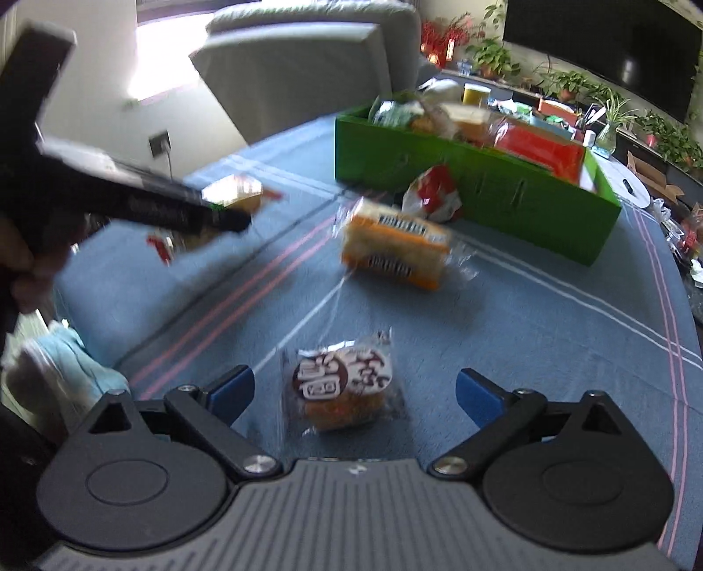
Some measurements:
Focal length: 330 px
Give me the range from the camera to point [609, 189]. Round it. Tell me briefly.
The camera sees point [609, 189] at a depth of 22 cm.
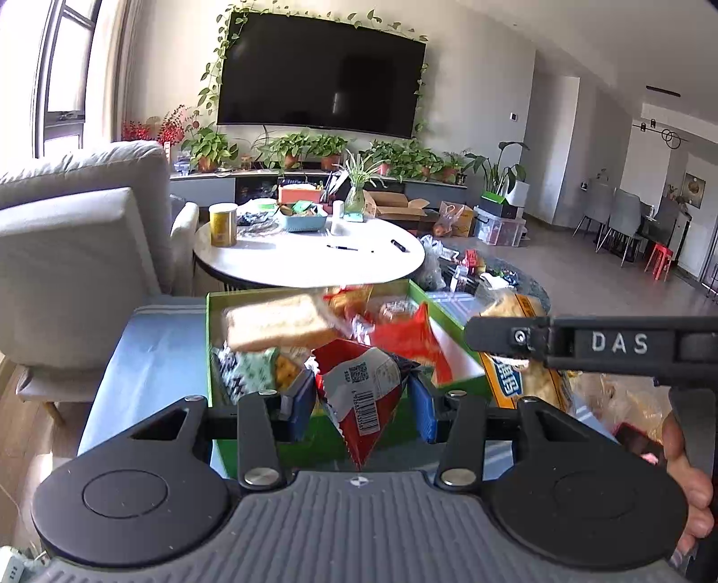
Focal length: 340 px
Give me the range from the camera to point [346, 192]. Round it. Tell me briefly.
The camera sees point [346, 192] at a depth of 135 cm.
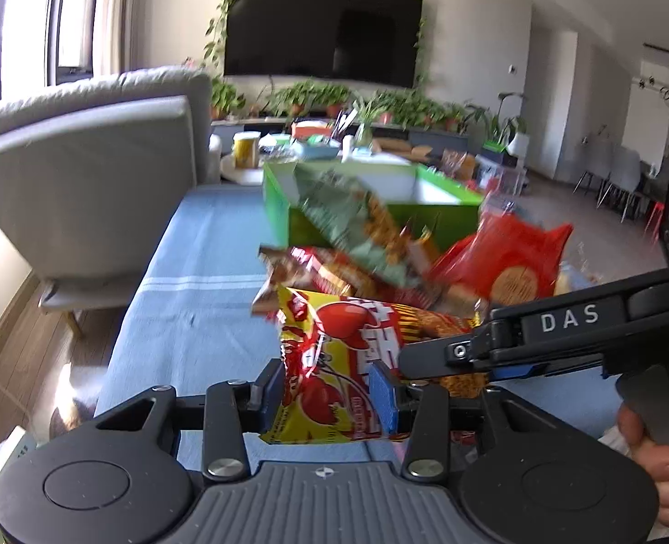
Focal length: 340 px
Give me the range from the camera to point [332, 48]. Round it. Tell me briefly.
The camera sees point [332, 48] at a depth of 227 cm.
